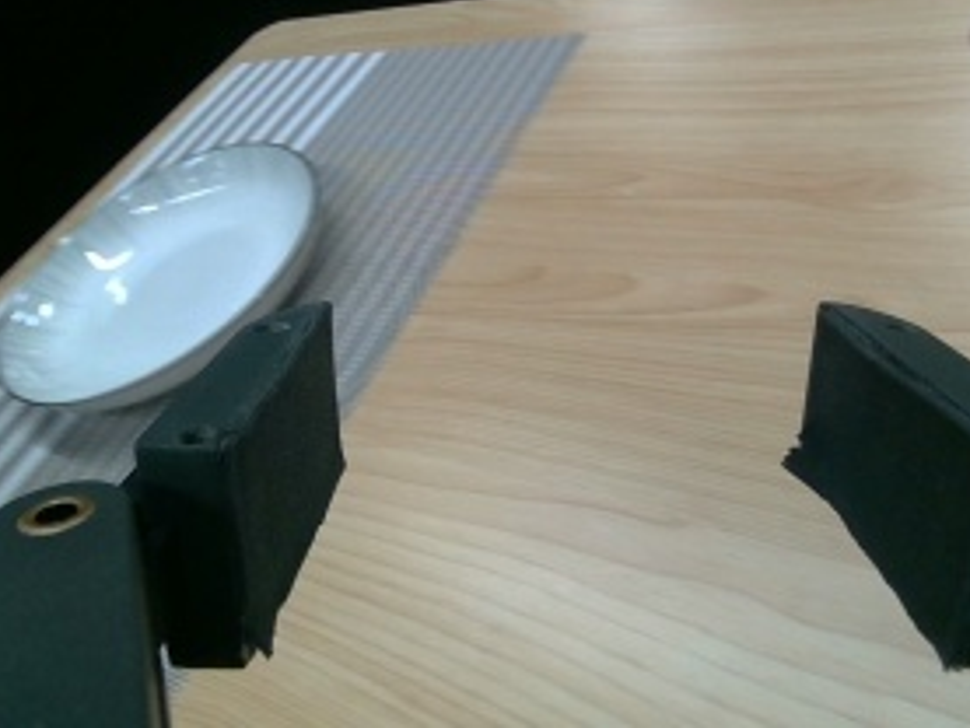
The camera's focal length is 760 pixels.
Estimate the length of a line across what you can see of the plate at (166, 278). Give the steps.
Actual size ≈ 17.7 cm
Opposite edges: (15, 397), (304, 159)
Size in the image = √((304 − 15)² + (397 − 159)²) = 374 px
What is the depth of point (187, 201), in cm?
44.0
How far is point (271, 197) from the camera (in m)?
0.416
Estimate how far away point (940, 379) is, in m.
0.077
